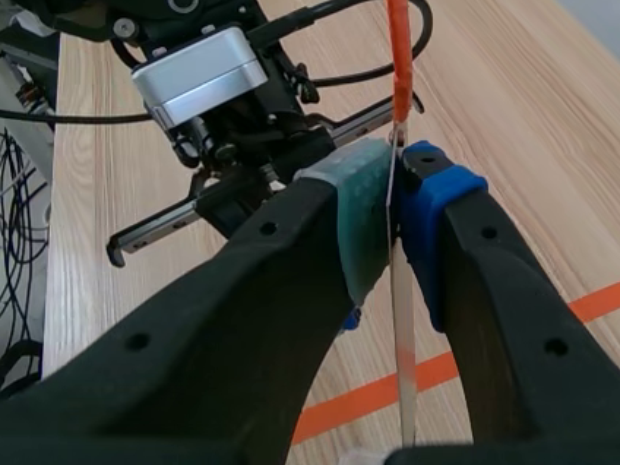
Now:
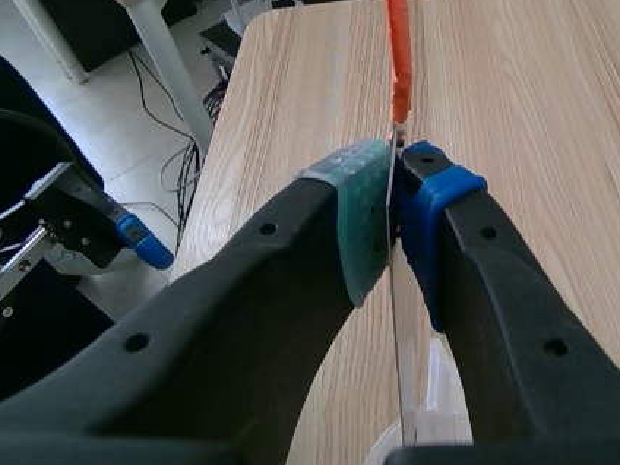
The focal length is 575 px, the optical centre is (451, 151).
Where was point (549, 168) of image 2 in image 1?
[340, 72]
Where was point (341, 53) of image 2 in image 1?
hidden
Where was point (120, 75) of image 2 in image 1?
out of view
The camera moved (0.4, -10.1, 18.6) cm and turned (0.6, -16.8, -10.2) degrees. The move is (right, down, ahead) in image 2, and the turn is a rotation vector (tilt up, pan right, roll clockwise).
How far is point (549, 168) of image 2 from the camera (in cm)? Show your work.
Match in image 1: (340, 72)
Lens distortion: small
Without the rotation = (340, 72) rotated by (-0.6, 16.8, 10.2) degrees = (524, 76)
Disparity in y = 76 - 168 = -92 px
Pixels from centre = 76 - 151 = -75 px
Depth = (focal length · move down - pixels from centre · move ahead) / disparity = (575 · (-10.1) - (-75) · 18.6) / (-92) = (-5807.5 - (-1395)) / (-92) = -4412.5 / (-92) = 48.0 cm
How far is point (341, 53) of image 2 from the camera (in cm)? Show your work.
Match in image 1: hidden, so can't triangulate
Estimated depth ≈ 60.6 cm
